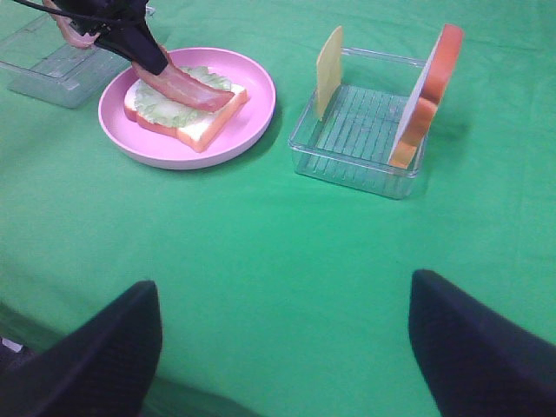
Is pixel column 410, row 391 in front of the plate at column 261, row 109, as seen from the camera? Yes.
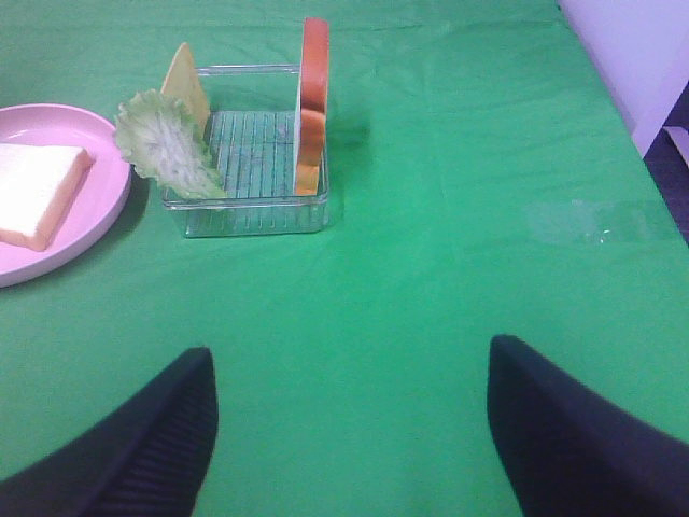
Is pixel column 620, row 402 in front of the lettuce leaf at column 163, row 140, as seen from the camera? Yes.
